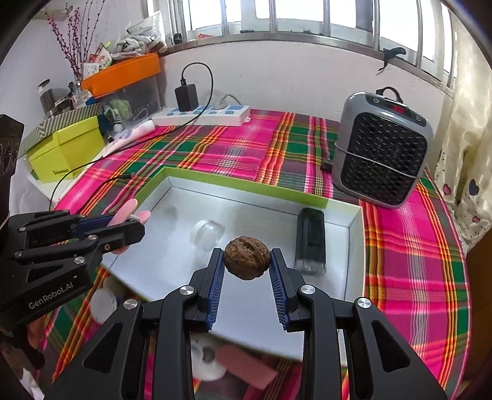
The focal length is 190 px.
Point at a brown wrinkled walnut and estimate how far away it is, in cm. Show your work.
Pixel: (246, 257)
Endpoints: (224, 258), (270, 258)
Span in the image = 270 - 224 = 46 px
Physical span ~ 2.8 cm
Distance = focal length * physical span / span in the image = 190 * 2.8 / 46 = 11.6 cm
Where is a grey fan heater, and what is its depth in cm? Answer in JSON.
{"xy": [381, 146], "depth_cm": 15.5}
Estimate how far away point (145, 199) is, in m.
0.210
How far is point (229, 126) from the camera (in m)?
0.377
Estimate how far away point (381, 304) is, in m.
0.126
